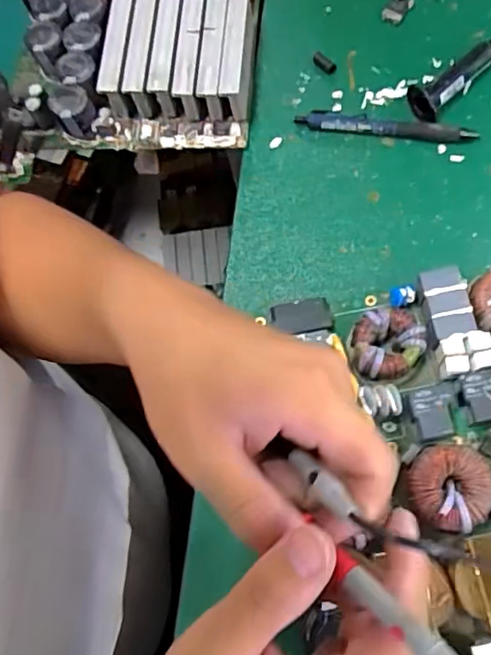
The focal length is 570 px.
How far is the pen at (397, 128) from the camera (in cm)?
43.9
